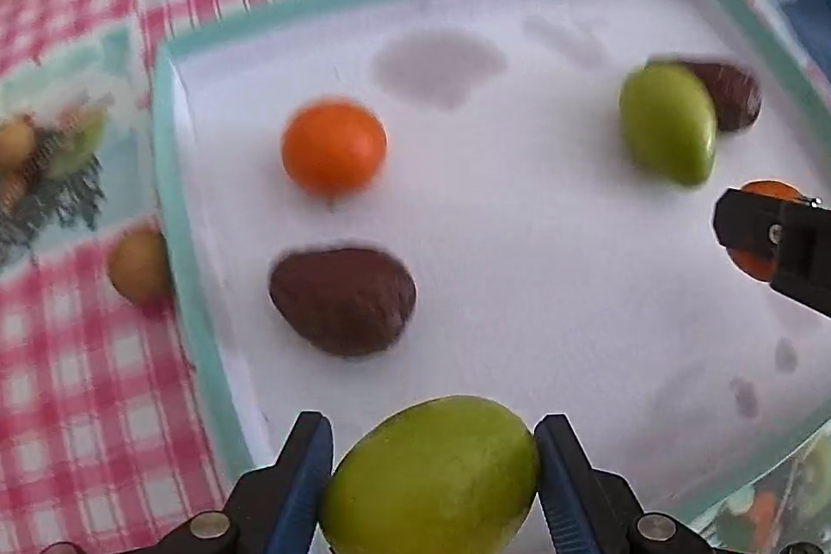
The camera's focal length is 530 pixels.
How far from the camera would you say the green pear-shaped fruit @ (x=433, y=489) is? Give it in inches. In camera coordinates, the green pear-shaped fruit @ (x=433, y=489) has a depth of 3.5 in.
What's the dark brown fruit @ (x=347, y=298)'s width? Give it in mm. The breadth of the dark brown fruit @ (x=347, y=298) is about 42 mm.
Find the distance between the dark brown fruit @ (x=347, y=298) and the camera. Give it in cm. Along the camera's viewing axis, the dark brown fruit @ (x=347, y=298) is 14.7 cm out.
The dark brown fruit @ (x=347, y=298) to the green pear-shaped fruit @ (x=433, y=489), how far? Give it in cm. The Euclidean distance from the dark brown fruit @ (x=347, y=298) to the green pear-shaped fruit @ (x=433, y=489) measures 7.0 cm.
